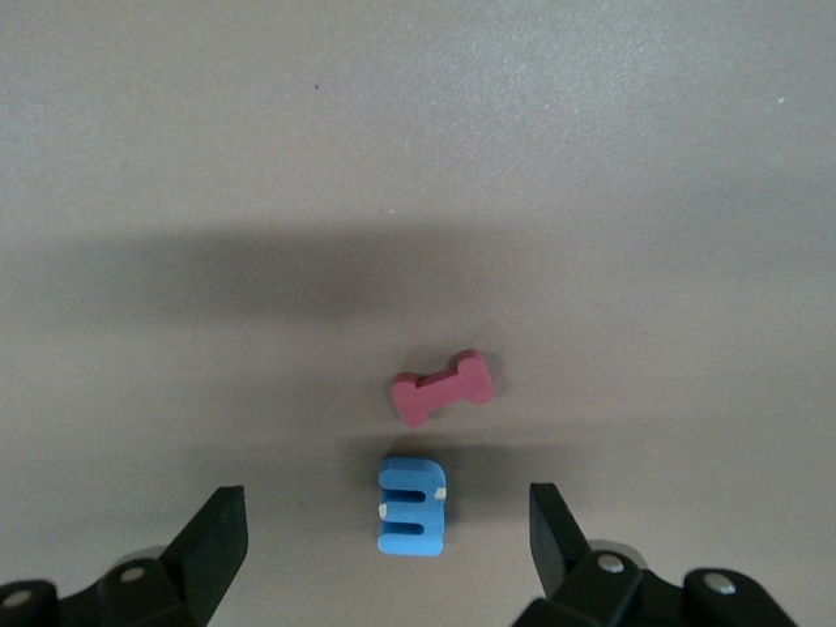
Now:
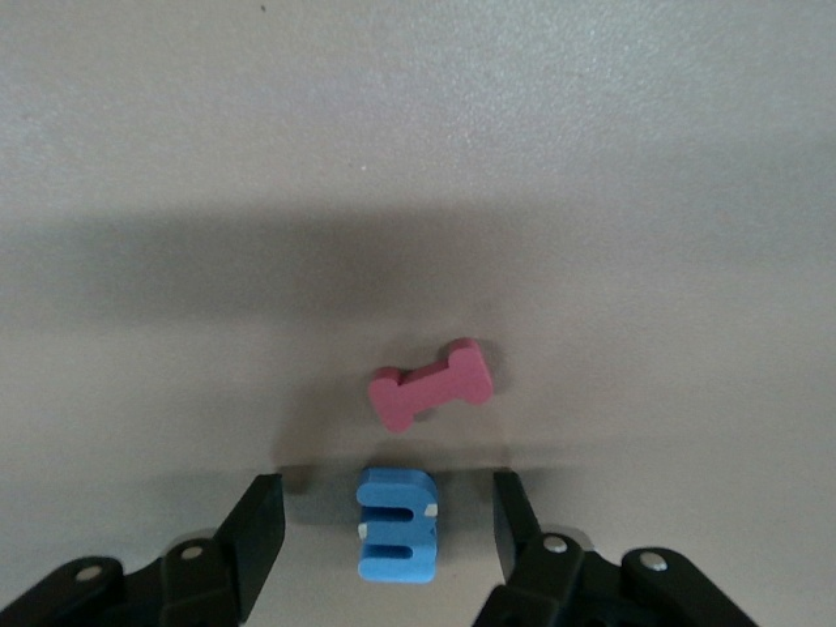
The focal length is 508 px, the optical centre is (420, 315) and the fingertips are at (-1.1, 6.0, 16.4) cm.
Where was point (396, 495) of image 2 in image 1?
[411, 480]
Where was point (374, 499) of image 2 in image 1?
[393, 483]
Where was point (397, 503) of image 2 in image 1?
[412, 487]
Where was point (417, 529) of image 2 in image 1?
[428, 509]
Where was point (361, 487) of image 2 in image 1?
[382, 473]
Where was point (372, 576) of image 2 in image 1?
[390, 550]
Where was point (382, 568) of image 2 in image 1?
[398, 543]
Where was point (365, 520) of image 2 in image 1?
[385, 501]
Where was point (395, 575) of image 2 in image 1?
[409, 549]
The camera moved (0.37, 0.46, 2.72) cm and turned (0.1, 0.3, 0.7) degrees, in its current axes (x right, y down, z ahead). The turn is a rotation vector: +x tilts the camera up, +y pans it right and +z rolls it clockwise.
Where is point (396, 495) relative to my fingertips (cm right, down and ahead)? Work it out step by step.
Same point in image 1: (411, 480)
Lens distortion: small
With the camera's turn undone = (411, 480) rotated by (-0.1, -0.3, -0.7) degrees = (410, 481)
Disparity in x = 410 - 396 = 14 px
Pixels from centre = 410 - 420 = -10 px
Depth = (focal length × move right - pixels from centre × move ahead) / disparity = (508 × 0.37 - (-10) × 2.72) / 14 = (187.96 - (-27.2)) / 14 = 215.16 / 14 = 15.4 cm
Right of the camera = (x - centre x) × depth / focal length = (396 - 420) × 15.4 / 508 = -0.7 cm
Down from the camera = (y - centre y) × depth / focal length = (495 - 315) × 15.4 / 508 = 5.5 cm
Offset = (right, down, depth) - fingertips = (-0.7, 5.5, 15.4) - (-1.1, 6.0, 16.4) = (0.4, -0.5, -1.0) cm
Between the fingers? yes
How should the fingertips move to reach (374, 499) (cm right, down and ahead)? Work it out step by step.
Same point in image 1: (393, 483)
Lens distortion: small
With the camera's turn undone = (393, 483) rotated by (-0.1, -0.3, -0.7) degrees = (392, 484)
Disparity in x = 392 - 374 = 18 px
Pixels from centre = 392 - 420 = -28 px
Depth = (focal length × move right - pixels from centre × move ahead) / disparity = (508 × 0.37 - (-28) × 2.72) / 18 = (187.96 - (-76.16)) / 18 = 264.12 / 18 = 14.7 cm
Right of the camera = (x - centre x) × depth / focal length = (374 - 420) × 14.7 / 508 = -1.3 cm
Down from the camera = (y - centre y) × depth / focal length = (499 - 315) × 14.7 / 508 = 5.3 cm
Offset = (right, down, depth) - fingertips = (-1.3, 5.3, 14.7) - (-1.1, 6.0, 16.4) = (-0.2, -0.7, -1.7) cm
Between the fingers? yes
